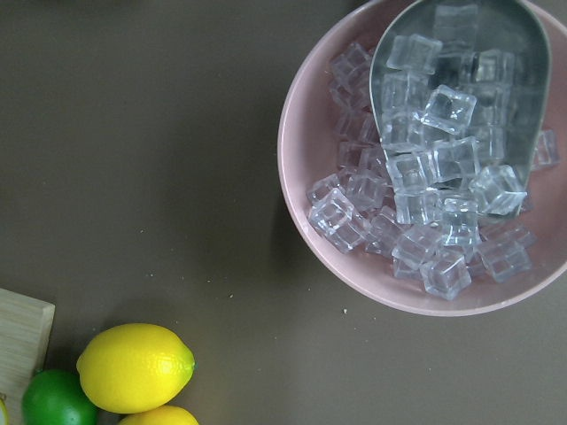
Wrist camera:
Identify the one closer to the camera: pixel (555, 290) or pixel (412, 311).
A: pixel (555, 290) B: pixel (412, 311)

B: pixel (412, 311)

Find the depth of pixel (87, 237).
A: 37.2 cm B: 17.2 cm C: 80.5 cm D: 7.9 cm

A: 37.2 cm

What is the distance between the camera and pixel (193, 265)?
A: 14.5 cm B: 36.4 cm C: 57.6 cm D: 23.0 cm

B: 36.4 cm

Distance of pixel (392, 319) from the lens?
A: 132.9 cm B: 35.0 cm C: 259.0 cm D: 68.2 cm

B: 35.0 cm

Report the point-to-point distance between pixel (175, 166) and pixel (193, 265).
A: 17.5 cm B: 66.4 cm C: 34.0 cm D: 8.9 cm

D: 8.9 cm

Give me the depth of pixel (206, 394).
A: 18.6 cm B: 36.5 cm C: 9.5 cm

B: 36.5 cm

Give me the range from the camera to pixel (175, 166).
A: 63.8 cm B: 36.3 cm C: 20.7 cm

B: 36.3 cm

